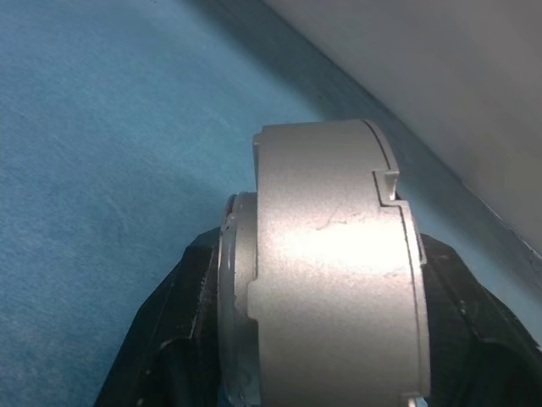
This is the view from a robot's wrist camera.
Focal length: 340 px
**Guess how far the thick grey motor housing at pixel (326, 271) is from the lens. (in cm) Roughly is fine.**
6 centimetres

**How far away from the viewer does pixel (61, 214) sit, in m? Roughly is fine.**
0.11 metres

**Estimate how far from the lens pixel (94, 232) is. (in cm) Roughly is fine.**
12 centimetres

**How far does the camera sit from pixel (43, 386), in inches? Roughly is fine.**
3 inches

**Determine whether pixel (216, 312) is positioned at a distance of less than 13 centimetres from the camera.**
yes

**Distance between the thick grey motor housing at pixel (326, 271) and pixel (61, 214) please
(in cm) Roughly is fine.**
10 centimetres

